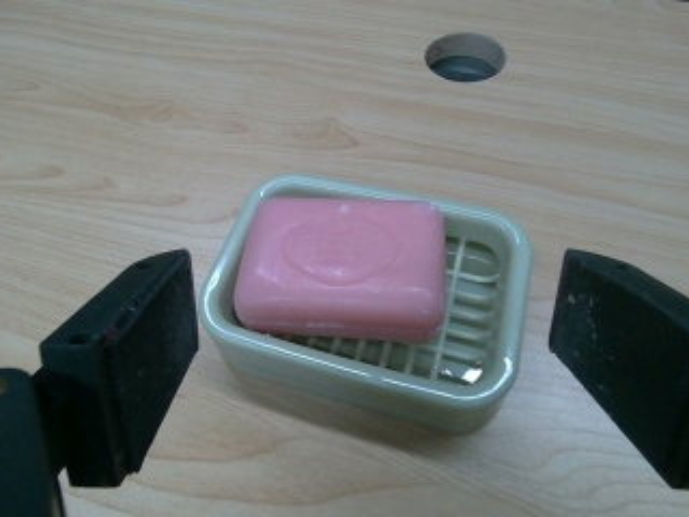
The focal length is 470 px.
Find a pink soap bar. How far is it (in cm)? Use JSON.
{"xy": [341, 274], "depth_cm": 17.0}
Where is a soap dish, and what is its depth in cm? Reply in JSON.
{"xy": [438, 382], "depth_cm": 16.1}
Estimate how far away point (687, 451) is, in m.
0.07
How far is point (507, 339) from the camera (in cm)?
16.5
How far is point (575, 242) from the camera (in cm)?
22.0
